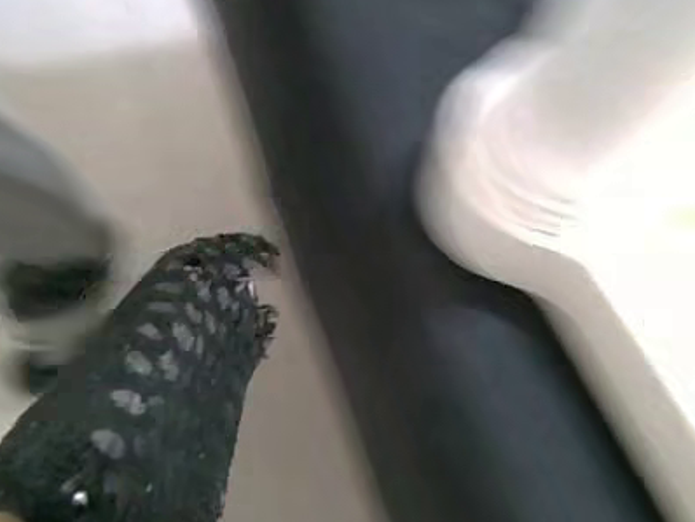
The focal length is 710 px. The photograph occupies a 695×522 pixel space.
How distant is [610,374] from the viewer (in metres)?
0.174

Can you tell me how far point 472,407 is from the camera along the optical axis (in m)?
0.175

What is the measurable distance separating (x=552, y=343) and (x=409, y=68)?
88 millimetres

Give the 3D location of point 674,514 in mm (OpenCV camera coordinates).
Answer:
(80, 62, 167)

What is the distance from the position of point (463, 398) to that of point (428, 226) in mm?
46

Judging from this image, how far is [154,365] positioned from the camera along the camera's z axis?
0.072 meters

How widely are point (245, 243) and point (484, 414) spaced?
0.100 m

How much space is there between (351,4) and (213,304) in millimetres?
154

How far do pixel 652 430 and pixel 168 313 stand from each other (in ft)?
0.447

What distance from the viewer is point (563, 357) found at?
0.179 metres

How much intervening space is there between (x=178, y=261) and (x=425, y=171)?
0.375 feet

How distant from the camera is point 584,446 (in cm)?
17.2

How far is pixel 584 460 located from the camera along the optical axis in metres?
0.171

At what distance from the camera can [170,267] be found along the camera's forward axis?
0.280 feet

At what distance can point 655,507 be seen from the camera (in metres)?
0.168

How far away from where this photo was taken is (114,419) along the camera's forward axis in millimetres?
66

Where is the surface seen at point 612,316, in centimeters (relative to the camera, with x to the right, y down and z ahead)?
(6.6, 1.4, 17.0)

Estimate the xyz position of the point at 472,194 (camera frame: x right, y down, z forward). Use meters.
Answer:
(0.033, -0.017, 0.180)
